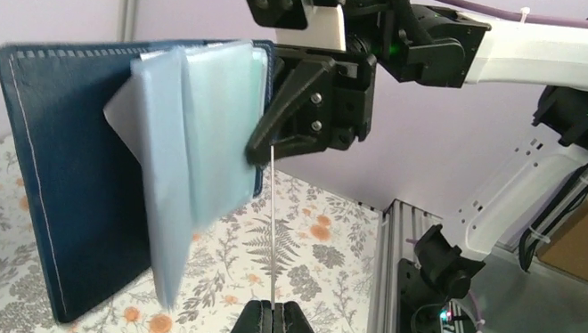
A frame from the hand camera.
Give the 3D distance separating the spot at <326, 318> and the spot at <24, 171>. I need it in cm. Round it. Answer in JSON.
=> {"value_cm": 52}
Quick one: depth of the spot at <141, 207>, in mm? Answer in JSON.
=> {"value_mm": 167}
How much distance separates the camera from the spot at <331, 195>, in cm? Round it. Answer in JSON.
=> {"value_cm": 86}
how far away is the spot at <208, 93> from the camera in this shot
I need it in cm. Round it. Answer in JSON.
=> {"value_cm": 18}
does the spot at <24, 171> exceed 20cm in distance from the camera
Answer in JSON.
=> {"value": false}
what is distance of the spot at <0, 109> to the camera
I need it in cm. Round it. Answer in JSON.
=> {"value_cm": 63}
